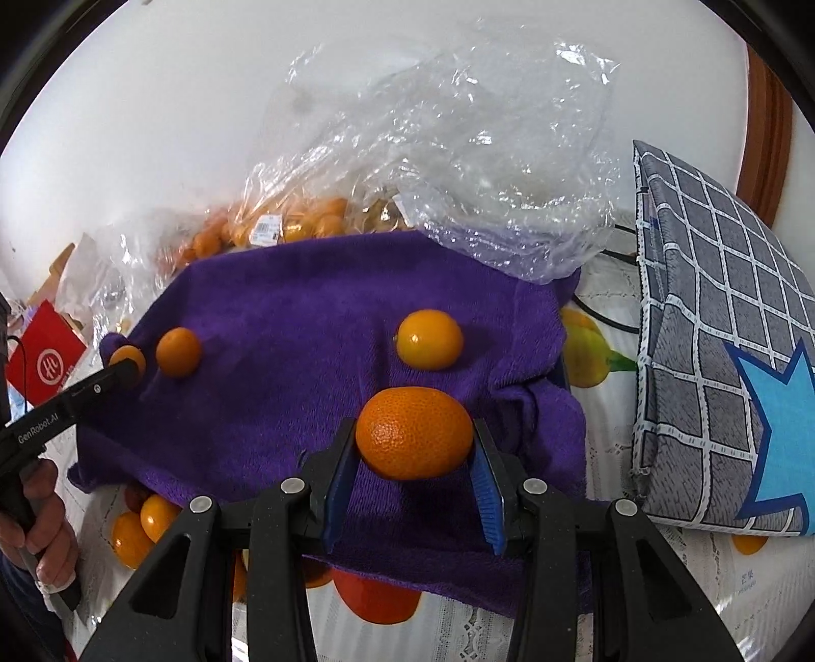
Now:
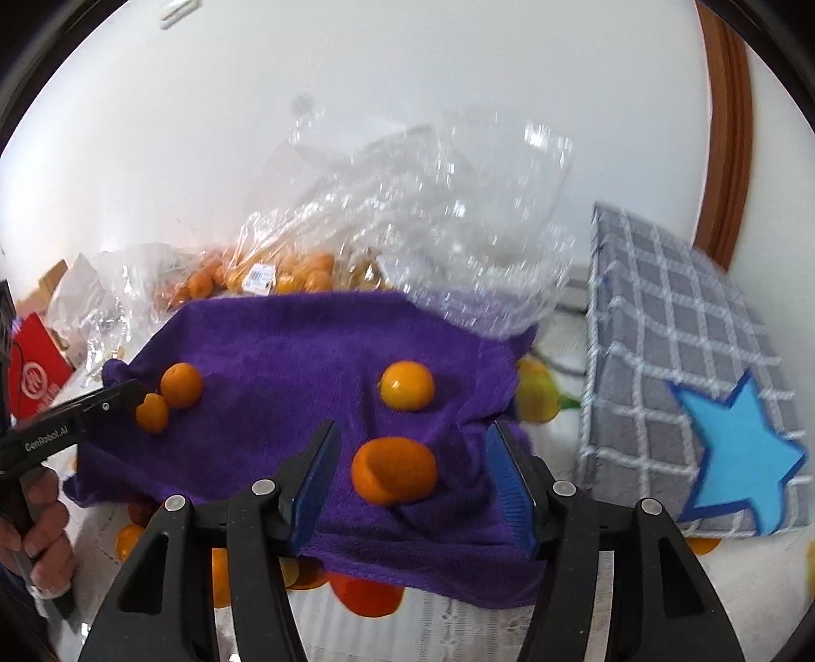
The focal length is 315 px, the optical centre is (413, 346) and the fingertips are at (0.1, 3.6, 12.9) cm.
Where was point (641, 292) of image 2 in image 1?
[693, 241]
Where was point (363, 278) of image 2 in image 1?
[379, 220]
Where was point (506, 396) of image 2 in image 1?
[551, 354]
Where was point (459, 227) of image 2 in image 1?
[486, 159]
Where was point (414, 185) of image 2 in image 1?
[431, 114]
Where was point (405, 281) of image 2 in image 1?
[425, 217]
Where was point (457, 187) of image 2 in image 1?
[481, 114]
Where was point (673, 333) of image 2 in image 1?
[728, 290]
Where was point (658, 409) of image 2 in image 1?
[717, 380]
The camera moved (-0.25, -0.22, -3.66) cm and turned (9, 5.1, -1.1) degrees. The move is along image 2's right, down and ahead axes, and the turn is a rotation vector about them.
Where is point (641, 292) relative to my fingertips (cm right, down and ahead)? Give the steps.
Same point in image 1: (693, 241)
Lens distortion: too large to triangulate
Depth ≈ 21.8 cm
Right of the camera ≈ 19.8 cm
Down from the camera ≈ -4.7 cm
From the fingertips = (right, down, depth) - fingertips = (19.8, -4.7, 21.8) - (0.1, 3.6, 12.9) = (19.7, -8.3, 8.9) cm
Between the fingers? no
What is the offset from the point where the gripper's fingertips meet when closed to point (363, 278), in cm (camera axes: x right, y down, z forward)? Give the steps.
Same point in image 1: (379, 220)
Lens distortion: small
Without the rotation = (379, 220) rotated by (-9, -5.1, 1.1) degrees = (354, 272)
Parallax in x = 354 - 363 = -9 px, too small to triangulate
Depth ≈ 30.7 cm
Right of the camera ≈ -5.0 cm
Down from the camera ≈ -6.8 cm
From the fingertips = (right, down, depth) - fingertips = (-5.0, -6.8, 30.7) - (0.1, 3.6, 12.9) = (-5.1, -10.4, 17.8) cm
Between the fingers? no
